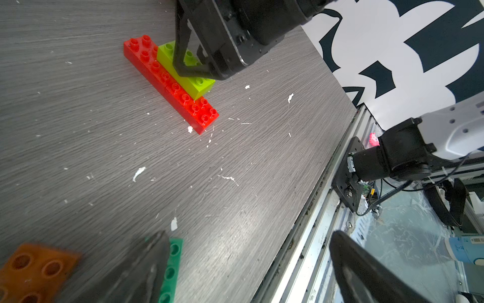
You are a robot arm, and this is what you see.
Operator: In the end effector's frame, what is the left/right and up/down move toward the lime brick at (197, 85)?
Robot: left by 57 mm, then up by 57 mm
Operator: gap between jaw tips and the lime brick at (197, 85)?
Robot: around 167 mm
